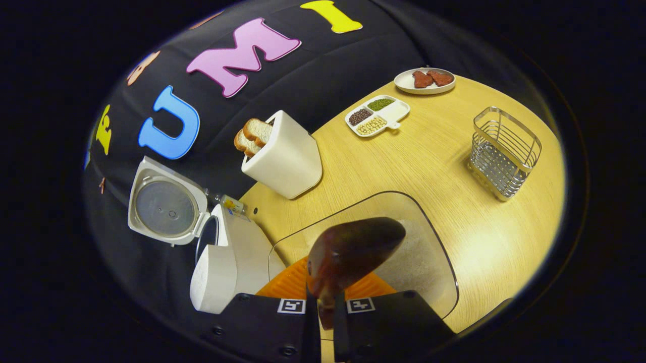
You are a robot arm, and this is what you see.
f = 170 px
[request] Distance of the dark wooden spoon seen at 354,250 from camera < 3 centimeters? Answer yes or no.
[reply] No
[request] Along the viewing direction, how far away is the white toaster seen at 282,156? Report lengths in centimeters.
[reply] Approximately 30 centimeters
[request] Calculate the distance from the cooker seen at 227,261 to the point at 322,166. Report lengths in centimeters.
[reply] Approximately 32 centimeters
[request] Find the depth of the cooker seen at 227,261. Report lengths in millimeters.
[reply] Approximately 161 millimeters
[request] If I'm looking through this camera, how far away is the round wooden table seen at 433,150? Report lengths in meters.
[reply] Approximately 0.24 meters
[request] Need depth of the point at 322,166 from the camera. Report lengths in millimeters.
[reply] Approximately 407 millimeters
